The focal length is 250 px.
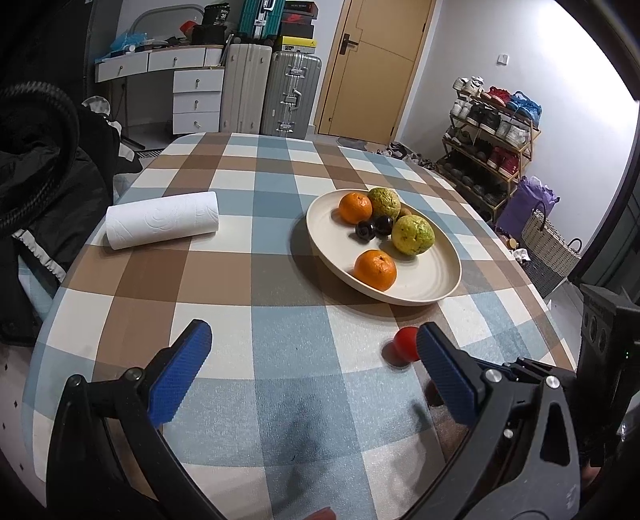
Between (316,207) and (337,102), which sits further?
(337,102)

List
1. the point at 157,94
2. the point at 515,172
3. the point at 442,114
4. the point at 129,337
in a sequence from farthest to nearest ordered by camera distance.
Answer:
the point at 442,114 > the point at 157,94 > the point at 515,172 > the point at 129,337

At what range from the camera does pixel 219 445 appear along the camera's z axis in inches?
4.97

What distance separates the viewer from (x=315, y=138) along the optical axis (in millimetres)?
2511

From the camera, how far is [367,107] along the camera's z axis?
245.9 cm

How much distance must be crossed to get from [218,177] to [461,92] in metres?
2.168

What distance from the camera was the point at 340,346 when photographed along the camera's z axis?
0.218 meters

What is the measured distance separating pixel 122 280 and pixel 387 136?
124.89 inches

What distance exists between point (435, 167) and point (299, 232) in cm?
212.9

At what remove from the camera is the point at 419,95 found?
2.346 metres

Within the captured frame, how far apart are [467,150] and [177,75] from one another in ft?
7.877

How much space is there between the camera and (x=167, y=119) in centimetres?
179.1

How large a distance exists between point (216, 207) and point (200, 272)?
7.8 centimetres

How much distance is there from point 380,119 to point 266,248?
114.52 inches

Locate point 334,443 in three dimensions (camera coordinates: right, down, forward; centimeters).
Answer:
(1.6, 14.8, 14.7)

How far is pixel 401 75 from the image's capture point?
2191 mm

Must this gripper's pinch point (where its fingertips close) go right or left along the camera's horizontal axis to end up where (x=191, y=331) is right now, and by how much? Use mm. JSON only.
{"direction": "left", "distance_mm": 51}

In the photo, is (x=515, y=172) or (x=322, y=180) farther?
(x=515, y=172)

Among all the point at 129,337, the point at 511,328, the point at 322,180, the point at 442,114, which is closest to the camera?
the point at 129,337

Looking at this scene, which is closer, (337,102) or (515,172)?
(515,172)

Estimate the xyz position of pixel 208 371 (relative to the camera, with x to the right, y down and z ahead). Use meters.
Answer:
(-0.085, 0.097, 0.170)

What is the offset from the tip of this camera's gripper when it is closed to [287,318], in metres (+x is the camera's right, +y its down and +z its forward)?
(-0.024, 0.029, 0.099)

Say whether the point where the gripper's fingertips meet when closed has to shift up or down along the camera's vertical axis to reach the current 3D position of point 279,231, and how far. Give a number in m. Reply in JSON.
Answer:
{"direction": "up", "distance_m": 0.061}

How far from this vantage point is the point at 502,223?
1369 millimetres

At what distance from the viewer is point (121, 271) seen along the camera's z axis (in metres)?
0.213

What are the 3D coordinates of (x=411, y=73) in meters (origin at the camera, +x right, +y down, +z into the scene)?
(1.162, -2.105, 2.183)

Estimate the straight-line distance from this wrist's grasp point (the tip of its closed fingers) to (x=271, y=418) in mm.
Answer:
99
